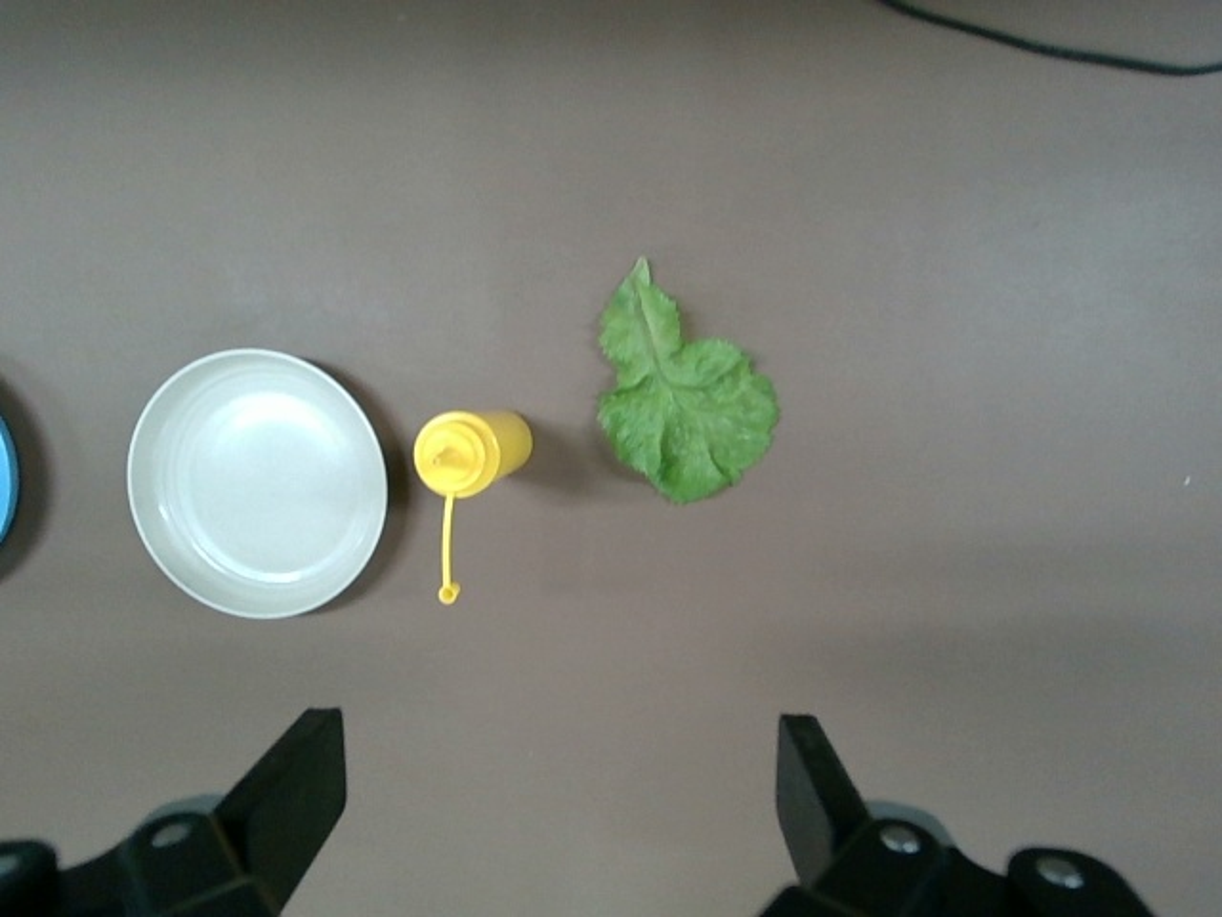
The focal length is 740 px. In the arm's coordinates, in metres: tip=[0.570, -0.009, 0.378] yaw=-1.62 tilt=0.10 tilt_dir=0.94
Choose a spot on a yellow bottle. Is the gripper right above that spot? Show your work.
Yellow bottle: at (464, 449)
Spot straight below the gripper: (641, 512)
Gap right in the picture ~ -0.088 m
Gap up in the picture ~ 0.054 m
Picture right, in the arm's axes = (cos(yaw), sin(yaw)) = (cos(-1.62), sin(-1.62)) = (-0.049, -0.999)
Picture up, in the arm's axes = (-sin(yaw), cos(yaw)) = (0.999, -0.049)
Move = gap right * picture right + gap up * picture up = -0.088 * (-0.049, -0.999) + 0.054 * (0.999, -0.049) = (0.058, 0.085) m
Goal = tip + move = (0.570, -0.009) + (0.058, 0.085) = (0.628, 0.076) m
Distance to move = sqrt(0.058**2 + 0.085**2) = 0.103 m
Lined up (within 0.02 m)? 0.103 >= 0.02, so no
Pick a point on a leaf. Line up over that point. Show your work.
Leaf: at (690, 415)
Spot straight below the gripper: (641, 512)
Gap right in the picture ~ 0.036 m
Gap up in the picture ~ 0.071 m
Picture right, in the arm's axes = (cos(yaw), sin(yaw)) = (cos(-1.62), sin(-1.62)) = (-0.049, -0.999)
Picture up, in the arm's axes = (-sin(yaw), cos(yaw)) = (0.999, -0.049)
Move = gap right * picture right + gap up * picture up = 0.036 * (-0.049, -0.999) + 0.071 * (0.999, -0.049) = (0.069, -0.039) m
Goal = tip + move = (0.570, -0.009) + (0.069, -0.039) = (0.639, -0.048) m
Distance to move = sqrt(0.069**2 + (-0.039)**2) = 0.079 m
Lined up before the move (within 0.02 m)? 0.079 >= 0.02, so no
